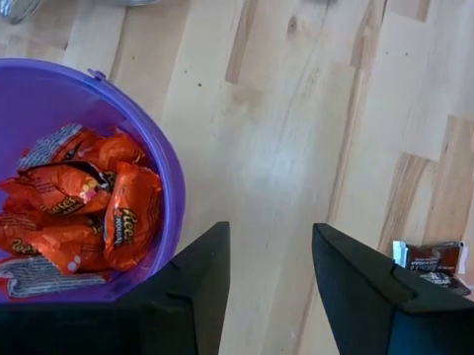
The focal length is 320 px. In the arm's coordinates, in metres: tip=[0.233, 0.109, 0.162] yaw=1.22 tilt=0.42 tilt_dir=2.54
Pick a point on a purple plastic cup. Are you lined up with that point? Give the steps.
Purple plastic cup: at (0, 102)
Spot straight below the gripper: (235, 212)
Error right in the image ≈ -0.137 m
Error up in the image ≈ 0.067 m
Image right, in the arm's axes = (cos(yaw), sin(yaw)) = (cos(1.22), sin(1.22)) = (0.344, 0.939)
Image up, in the arm's axes = (-sin(yaw), cos(yaw)) = (-0.939, 0.344)
Move = error right * image right + error up * image up = -0.137 * (0.344, 0.939) + 0.067 * (-0.939, 0.344) = (-0.110, -0.106) m
New position = tip + move = (0.233, 0.109) + (-0.110, -0.106) = (0.123, 0.003) m
Length of the move = sqrt((-0.110)^2 + (-0.106)^2) = 0.153 m
Lined up (within 0.02 m)? 0.153 >= 0.02, so no
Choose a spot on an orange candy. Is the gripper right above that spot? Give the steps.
Orange candy: at (132, 216)
Spot straight below the gripper: (235, 212)
Error right in the image ≈ -0.071 m
Error up in the image ≈ 0.002 m
Image right, in the arm's axes = (cos(yaw), sin(yaw)) = (cos(1.22), sin(1.22)) = (0.344, 0.939)
Image up, in the arm's axes = (-sin(yaw), cos(yaw)) = (-0.939, 0.344)
Move = error right * image right + error up * image up = -0.071 * (0.344, 0.939) + 0.002 * (-0.939, 0.344) = (-0.026, -0.066) m
New position = tip + move = (0.233, 0.109) + (-0.026, -0.066) = (0.207, 0.043) m
Length of the move = sqrt((-0.026)^2 + (-0.066)^2) = 0.071 m
Lined up (within 0.02 m)? 0.071 >= 0.02, so no
